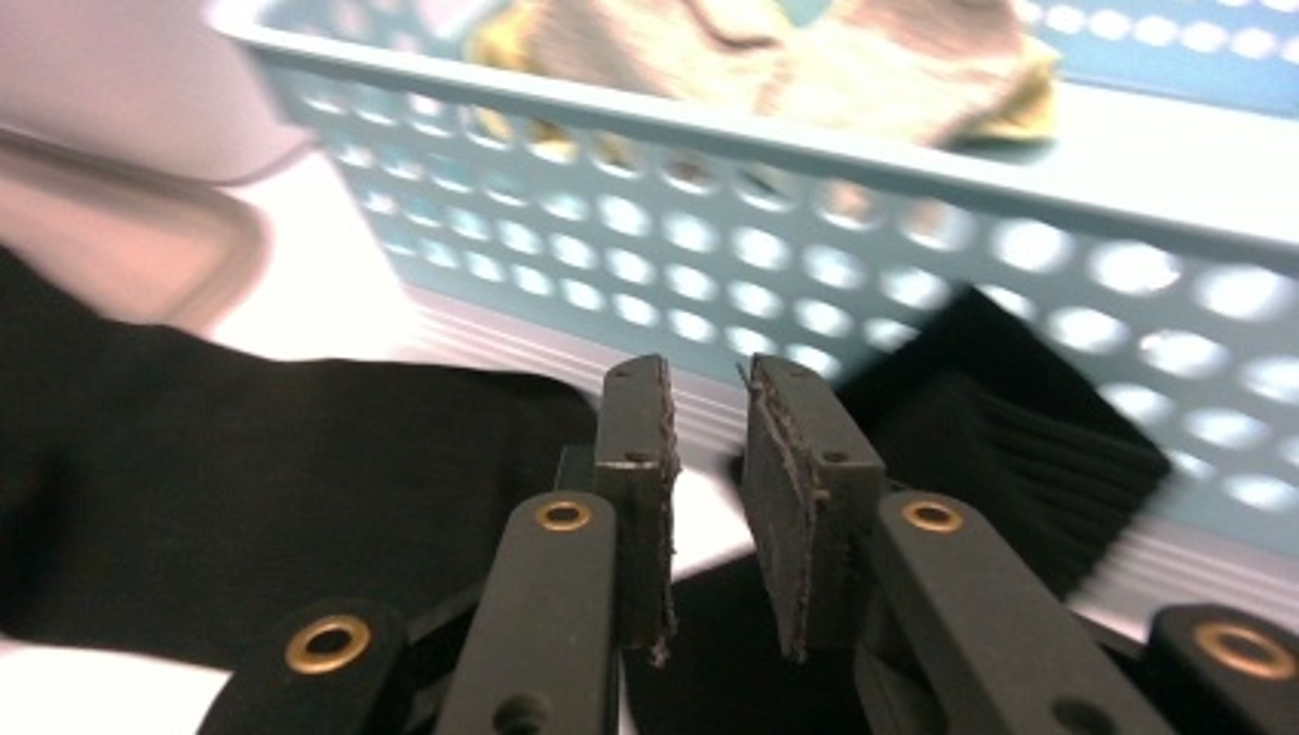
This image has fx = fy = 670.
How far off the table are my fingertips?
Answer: 51 mm
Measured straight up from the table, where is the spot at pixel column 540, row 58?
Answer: 36 mm
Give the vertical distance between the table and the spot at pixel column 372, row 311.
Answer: 0 mm
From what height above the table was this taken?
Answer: 145 mm
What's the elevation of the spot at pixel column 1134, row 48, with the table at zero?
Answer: 15 mm
